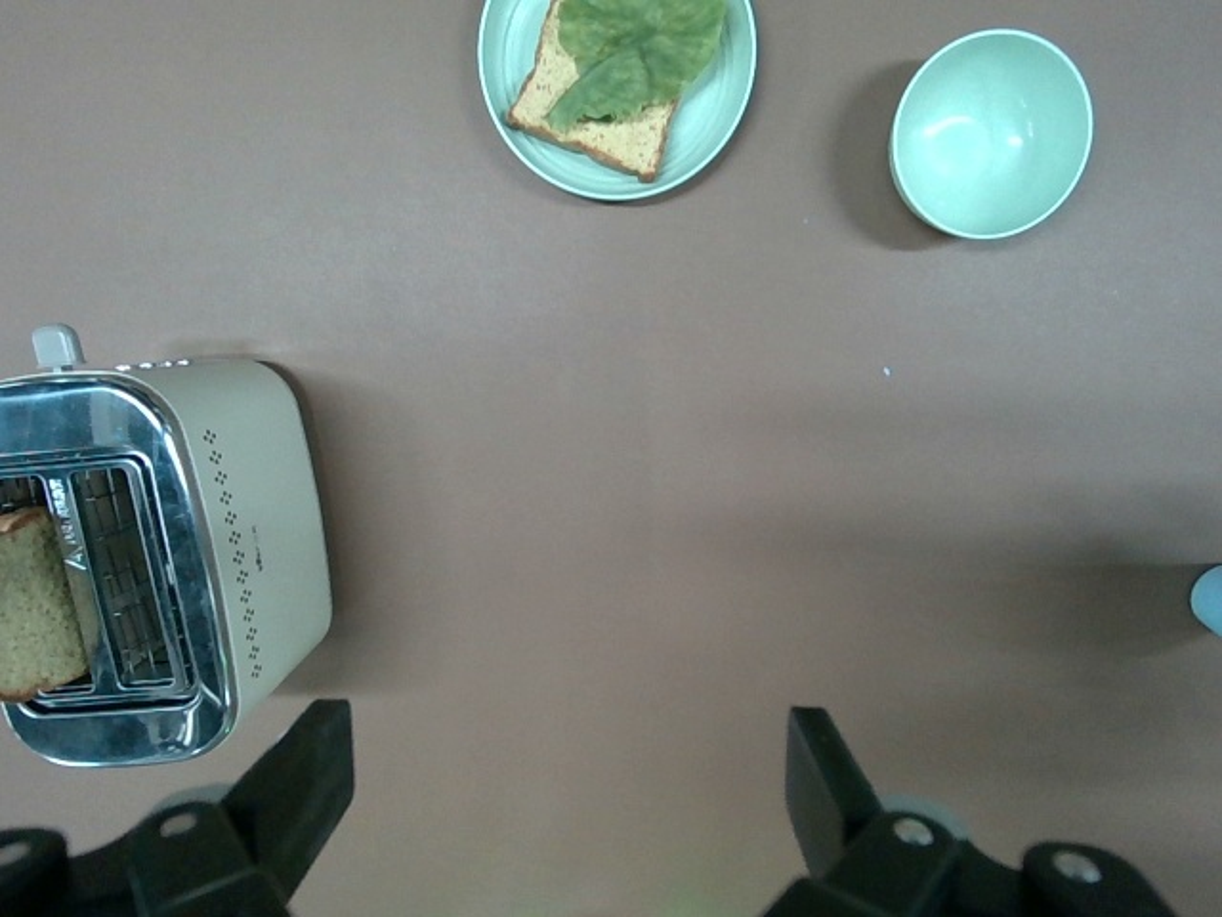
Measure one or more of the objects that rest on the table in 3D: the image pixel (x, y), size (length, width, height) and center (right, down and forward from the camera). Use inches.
- light blue round object: [991, 134], [5.1, 5.1, 1.6], [10.5, -8.9, 20.7] in

